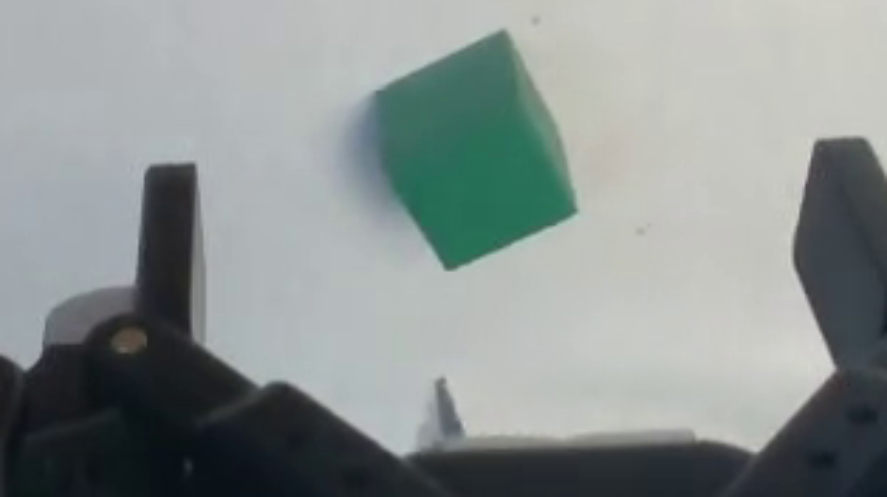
Would the cube at [470, 145] go between two walls 2 cm apart?
Options: No | Yes
No
From this vantage point, how far off is the cube at [470, 145]?
Options: 36.6 cm | 131.8 cm | 86.0 cm | 56.1 cm
56.1 cm
